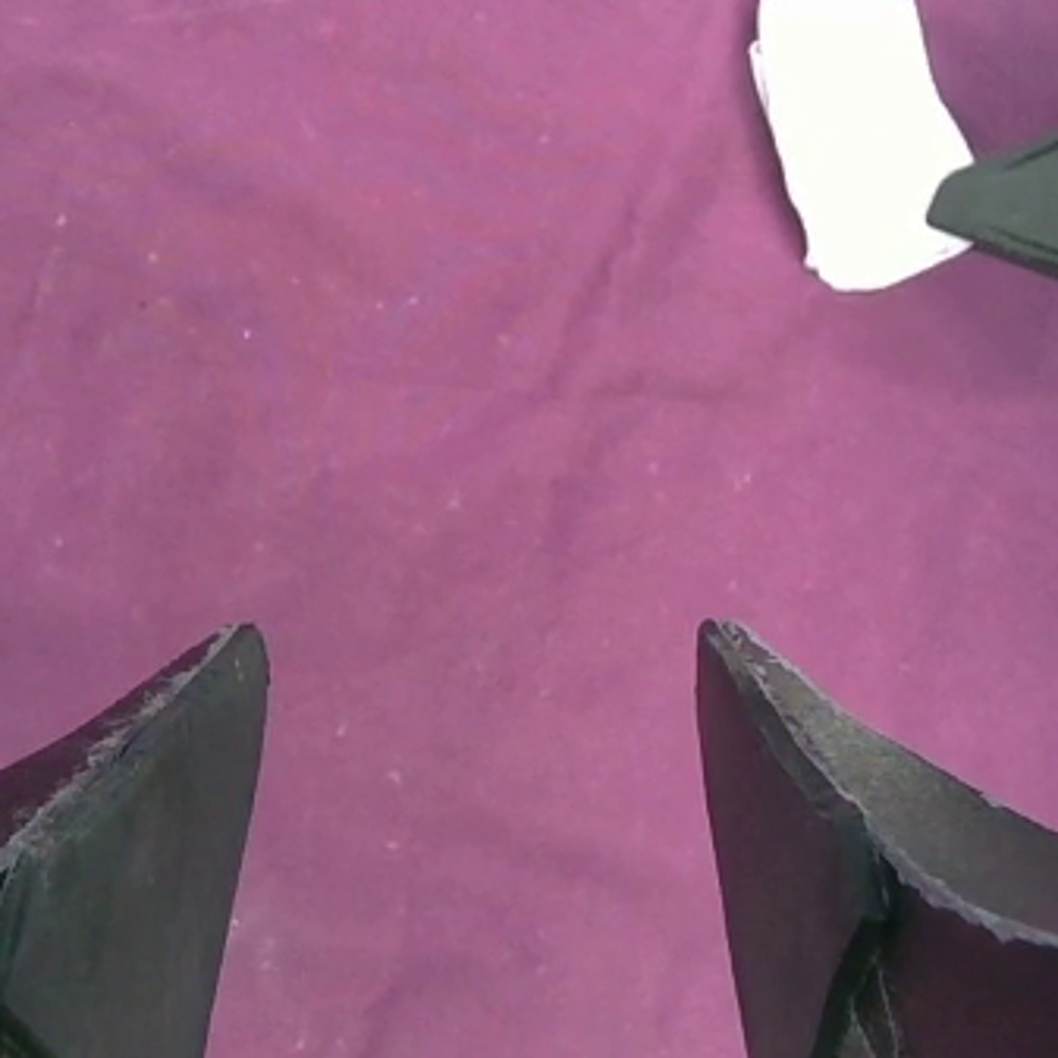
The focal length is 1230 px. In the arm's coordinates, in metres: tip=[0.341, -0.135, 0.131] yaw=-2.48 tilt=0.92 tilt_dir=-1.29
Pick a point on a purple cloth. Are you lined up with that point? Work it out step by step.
Purple cloth: pixel (149, 164)
Going straight down, the gripper lands at: (254, 552)
Offset right in the image ≈ -0.021 m
Offset up in the image ≈ 0.077 m
Image right, in the arm's axes = (cos(yaw), sin(yaw)) = (cos(-2.48), sin(-2.48)) = (-0.789, -0.614)
Image up, in the arm's axes = (-sin(yaw), cos(yaw)) = (0.614, -0.789)
Move = offset right × image right + offset up × image up = -0.021 × (-0.789, -0.614) + 0.077 × (0.614, -0.789) = (0.064, -0.048) m
Goal = tip + move = (0.341, -0.135) + (0.064, -0.048) = (0.405, -0.183) m
Distance to move = √(0.064² + (-0.048)²) = 0.080 m
Lined up (within 0.02 m)? 0.080 ≥ 0.02, so no
